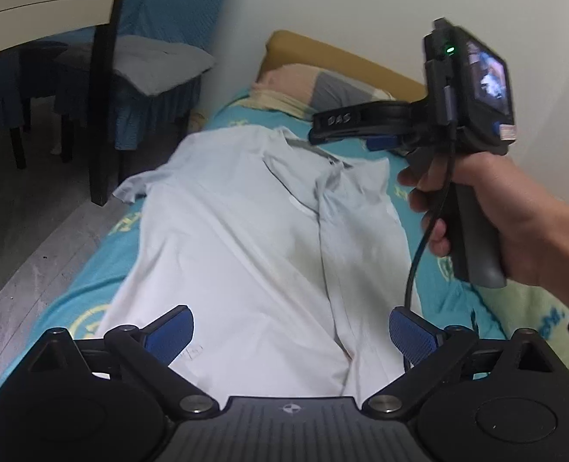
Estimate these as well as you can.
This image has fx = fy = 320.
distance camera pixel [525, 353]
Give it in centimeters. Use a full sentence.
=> The depth of pixel [525, 353] is 7.5 cm.
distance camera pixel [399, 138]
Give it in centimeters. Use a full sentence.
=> The depth of pixel [399, 138] is 24.7 cm.
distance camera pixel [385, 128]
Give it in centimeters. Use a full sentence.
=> The depth of pixel [385, 128] is 23.3 cm.
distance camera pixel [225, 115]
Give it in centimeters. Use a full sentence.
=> The depth of pixel [225, 115] is 70.0 cm.
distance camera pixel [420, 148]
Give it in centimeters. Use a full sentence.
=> The depth of pixel [420, 148] is 23.7 cm.
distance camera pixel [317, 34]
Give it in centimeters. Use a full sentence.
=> The depth of pixel [317, 34] is 104.9 cm.
